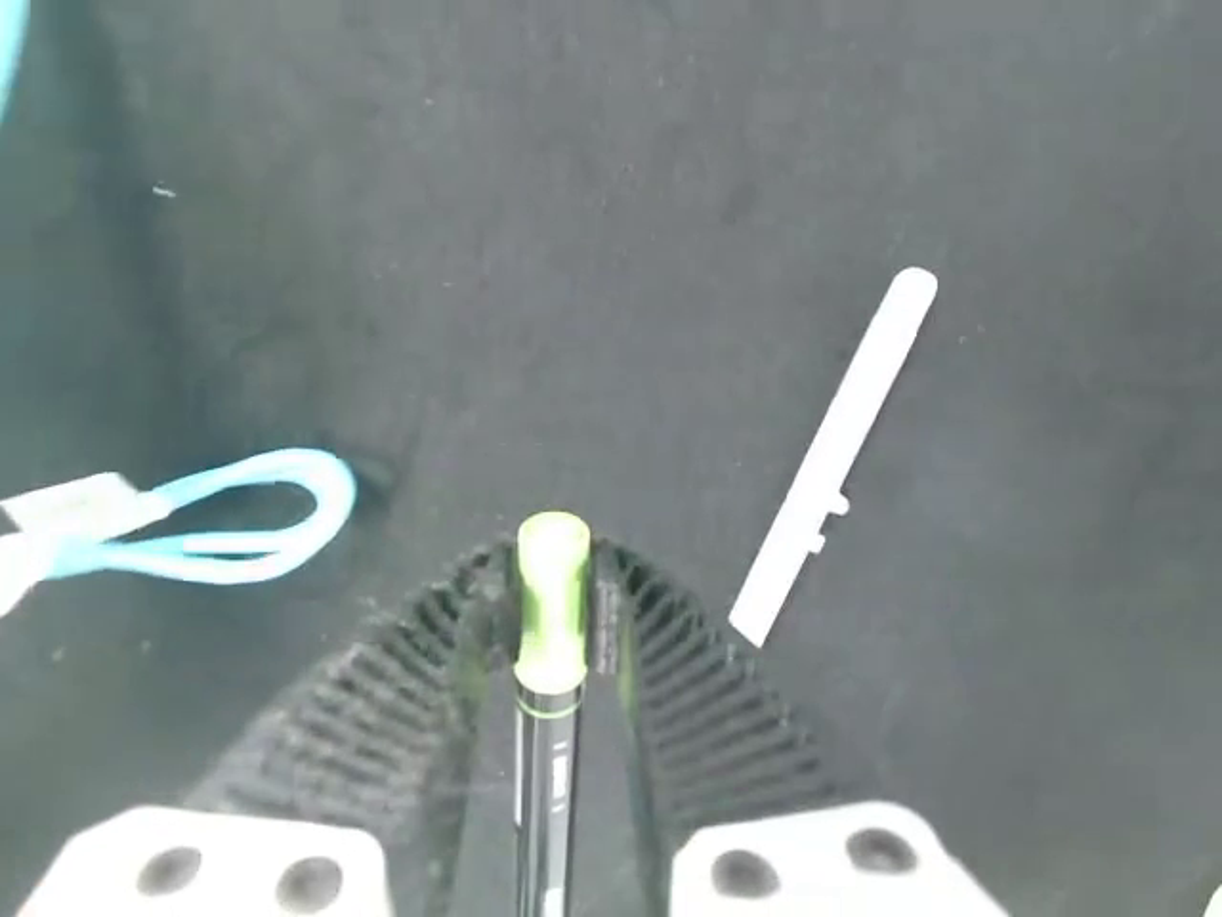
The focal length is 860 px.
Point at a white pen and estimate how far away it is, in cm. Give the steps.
Location: (837, 453)
Edge pixels: (749, 641), (927, 272)
Apparent span = √((927 − 749)² + (641 − 272)²) = 410 px
Real span ≈ 11.9 cm
Distance from the camera = focal length × real span ÷ apparent span = 860 × 11.9 ÷ 410 = 25.0 cm
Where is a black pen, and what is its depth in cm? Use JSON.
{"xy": [552, 642], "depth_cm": 14.4}
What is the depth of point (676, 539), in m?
0.26
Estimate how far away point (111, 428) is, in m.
0.25
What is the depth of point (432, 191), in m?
0.24
